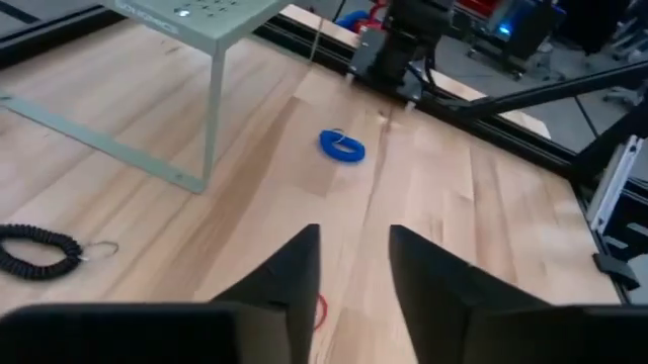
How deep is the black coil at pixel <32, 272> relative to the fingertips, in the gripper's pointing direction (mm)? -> Roughly 82 mm.
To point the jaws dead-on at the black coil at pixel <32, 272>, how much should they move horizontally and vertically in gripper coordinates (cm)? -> To center the black coil at pixel <32, 272> on the tool axis, the gripper moves 20.2 cm to the left and 7.1 cm down.
